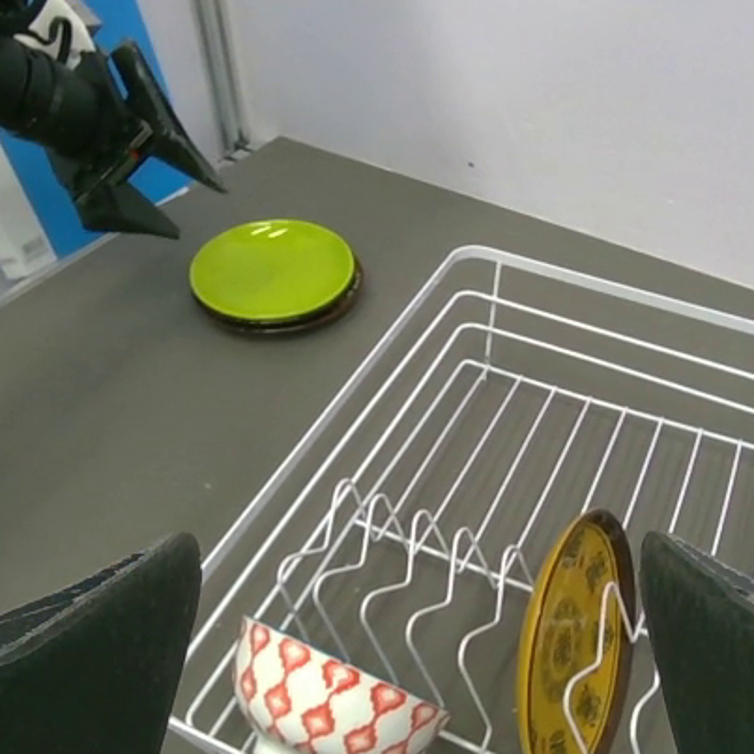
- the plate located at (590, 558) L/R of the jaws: right
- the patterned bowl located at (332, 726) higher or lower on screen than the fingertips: lower
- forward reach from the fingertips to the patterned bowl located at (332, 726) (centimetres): 3.2
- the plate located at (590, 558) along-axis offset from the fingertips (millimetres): 128
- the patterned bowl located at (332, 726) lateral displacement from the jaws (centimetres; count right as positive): -4.2
